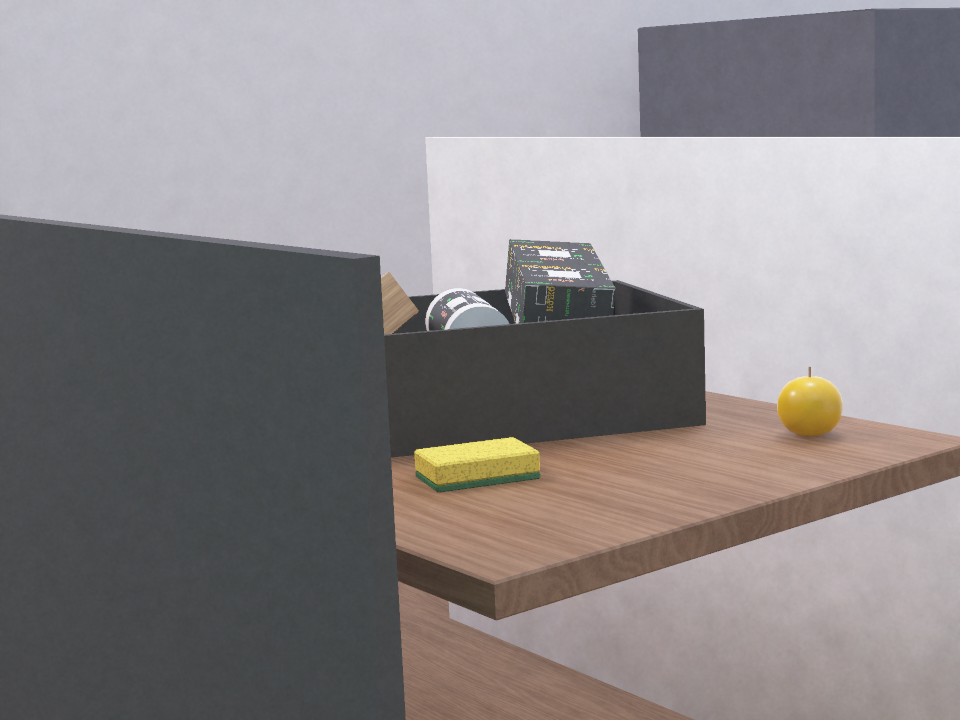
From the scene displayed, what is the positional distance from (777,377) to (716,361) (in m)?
0.115

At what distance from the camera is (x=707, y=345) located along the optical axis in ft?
7.213

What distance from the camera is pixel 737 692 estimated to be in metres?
2.252

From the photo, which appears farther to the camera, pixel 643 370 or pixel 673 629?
pixel 673 629

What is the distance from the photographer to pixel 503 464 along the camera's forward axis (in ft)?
4.478

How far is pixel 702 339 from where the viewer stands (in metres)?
1.545

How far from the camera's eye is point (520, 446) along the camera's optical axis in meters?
1.395

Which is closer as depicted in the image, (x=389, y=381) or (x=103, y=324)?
(x=103, y=324)

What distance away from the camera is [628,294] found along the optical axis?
5.696 ft

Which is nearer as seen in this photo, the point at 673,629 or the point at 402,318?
the point at 402,318

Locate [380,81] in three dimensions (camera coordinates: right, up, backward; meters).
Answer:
(-0.303, 0.848, -4.651)

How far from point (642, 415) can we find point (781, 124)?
2.517 m

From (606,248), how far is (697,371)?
2.663 feet

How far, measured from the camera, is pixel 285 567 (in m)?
1.116

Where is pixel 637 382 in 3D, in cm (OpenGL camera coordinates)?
(15.8, -2.3, -153.6)

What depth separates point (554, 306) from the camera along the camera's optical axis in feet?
5.102

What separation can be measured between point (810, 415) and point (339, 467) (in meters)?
0.595

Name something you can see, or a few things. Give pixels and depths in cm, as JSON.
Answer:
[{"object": "box", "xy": [556, 281], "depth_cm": 156.1}]
